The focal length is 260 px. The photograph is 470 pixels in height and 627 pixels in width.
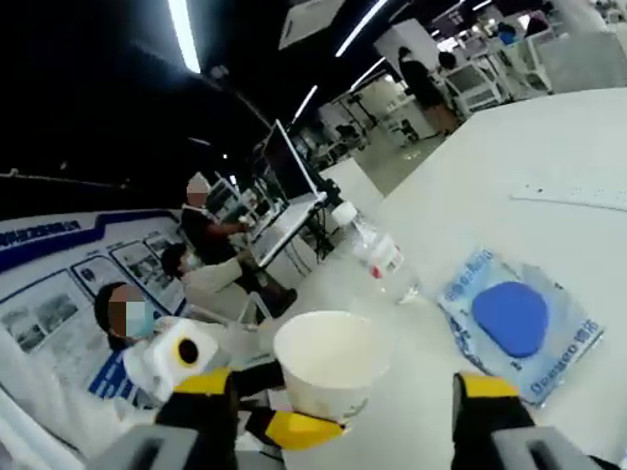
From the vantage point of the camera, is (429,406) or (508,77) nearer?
(429,406)

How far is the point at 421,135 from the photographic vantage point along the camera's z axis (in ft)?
12.796

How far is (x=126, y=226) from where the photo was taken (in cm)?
308.3

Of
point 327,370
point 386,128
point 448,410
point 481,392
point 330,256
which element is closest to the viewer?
point 481,392

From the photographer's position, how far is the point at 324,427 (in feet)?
0.409

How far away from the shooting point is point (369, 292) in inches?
18.61

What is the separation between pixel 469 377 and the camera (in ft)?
0.260

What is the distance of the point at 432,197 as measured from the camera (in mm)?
582

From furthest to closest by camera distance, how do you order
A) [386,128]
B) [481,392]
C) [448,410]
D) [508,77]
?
[386,128] → [508,77] → [448,410] → [481,392]

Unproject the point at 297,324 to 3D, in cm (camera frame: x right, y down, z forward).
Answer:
(-1.1, 5.8, 16.2)

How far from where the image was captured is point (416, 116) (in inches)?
144.29

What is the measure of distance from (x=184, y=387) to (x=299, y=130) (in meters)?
5.749

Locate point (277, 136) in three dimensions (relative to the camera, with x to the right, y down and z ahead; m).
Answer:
(-0.107, -0.284, 0.707)

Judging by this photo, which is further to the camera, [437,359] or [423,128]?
[423,128]

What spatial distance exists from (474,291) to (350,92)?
18.732 ft

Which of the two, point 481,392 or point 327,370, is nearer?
point 481,392

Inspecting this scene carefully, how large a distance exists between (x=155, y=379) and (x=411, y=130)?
471.0 centimetres

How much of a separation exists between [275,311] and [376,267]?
432 mm

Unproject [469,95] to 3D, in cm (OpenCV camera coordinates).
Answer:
(157.0, -153.5, 209.0)

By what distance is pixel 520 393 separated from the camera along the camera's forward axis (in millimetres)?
141

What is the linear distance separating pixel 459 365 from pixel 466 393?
0.685 feet

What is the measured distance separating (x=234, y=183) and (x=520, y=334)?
5033 millimetres

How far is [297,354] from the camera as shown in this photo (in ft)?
0.453
